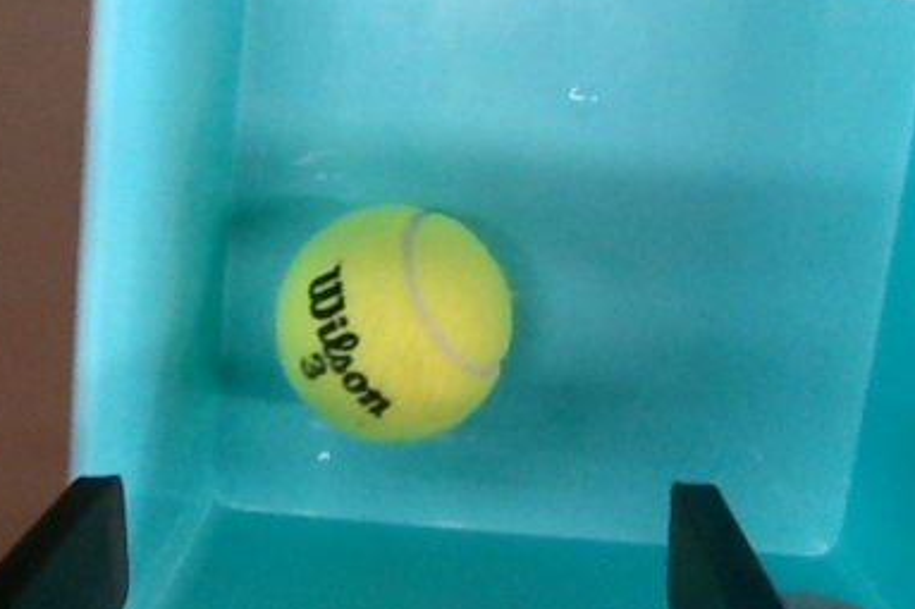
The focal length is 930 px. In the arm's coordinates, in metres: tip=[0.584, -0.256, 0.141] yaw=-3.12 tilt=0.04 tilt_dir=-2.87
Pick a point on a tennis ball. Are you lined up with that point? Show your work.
Tennis ball: at (395, 321)
Where the gripper would land: (411, 373)
Offset right in the image ≈ -0.004 m
Offset up in the image ≈ 0.012 m
Image right, in the arm's axes = (cos(yaw), sin(yaw)) = (cos(-3.12), sin(-3.12)) = (-1.000, -0.022)
Image up, in the arm's axes = (-sin(yaw), cos(yaw)) = (0.022, -1.000)
Move = offset right × image right + offset up × image up = -0.004 × (-1.000, -0.022) + 0.012 × (0.022, -1.000) = (0.004, -0.012) m
New position = tip + move = (0.584, -0.256) + (0.004, -0.012) = (0.588, -0.268) m
Length of the move = √(0.004² + (-0.012)²) = 0.013 m
Lined up (within 0.02 m)? 0.013 < 0.02, so yes
